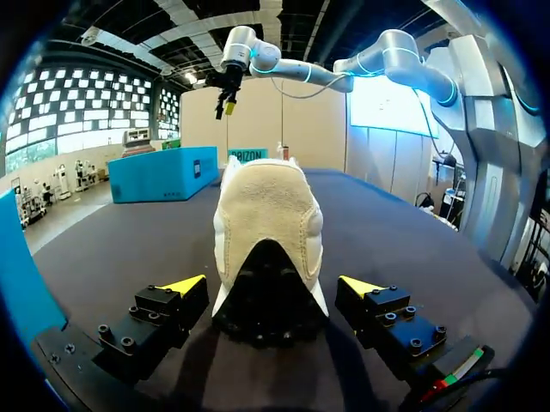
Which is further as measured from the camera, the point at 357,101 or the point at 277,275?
the point at 357,101

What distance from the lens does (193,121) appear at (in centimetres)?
236.9

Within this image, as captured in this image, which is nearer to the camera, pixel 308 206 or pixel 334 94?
pixel 308 206

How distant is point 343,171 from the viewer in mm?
2176

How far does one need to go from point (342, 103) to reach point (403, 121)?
2.656 feet

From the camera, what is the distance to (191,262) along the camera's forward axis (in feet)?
0.668

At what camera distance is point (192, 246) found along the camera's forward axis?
237mm

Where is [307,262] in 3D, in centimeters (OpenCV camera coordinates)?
(1.9, 2.9, 9.8)

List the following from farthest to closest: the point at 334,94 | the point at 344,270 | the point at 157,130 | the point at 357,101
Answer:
1. the point at 157,130
2. the point at 334,94
3. the point at 357,101
4. the point at 344,270

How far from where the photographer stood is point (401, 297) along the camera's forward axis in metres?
0.066

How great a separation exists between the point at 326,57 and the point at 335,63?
4960mm

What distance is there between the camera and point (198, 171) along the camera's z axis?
1.755 ft

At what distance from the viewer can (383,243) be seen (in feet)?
0.793

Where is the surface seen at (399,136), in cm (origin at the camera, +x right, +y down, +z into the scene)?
(174.3, -103.0, 192.2)

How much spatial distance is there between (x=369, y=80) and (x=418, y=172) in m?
1.515

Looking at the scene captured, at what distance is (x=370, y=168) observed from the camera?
83.23 inches

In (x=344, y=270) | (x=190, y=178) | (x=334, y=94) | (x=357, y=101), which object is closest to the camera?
(x=344, y=270)

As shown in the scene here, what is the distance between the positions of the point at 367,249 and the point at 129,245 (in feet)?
1.196

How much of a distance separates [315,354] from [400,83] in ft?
2.164

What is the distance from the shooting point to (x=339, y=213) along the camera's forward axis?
36.1cm

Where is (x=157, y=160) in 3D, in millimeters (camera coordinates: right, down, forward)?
(-305, -133, 396)

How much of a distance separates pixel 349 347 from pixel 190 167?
51.5 centimetres

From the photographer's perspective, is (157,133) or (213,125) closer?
(213,125)
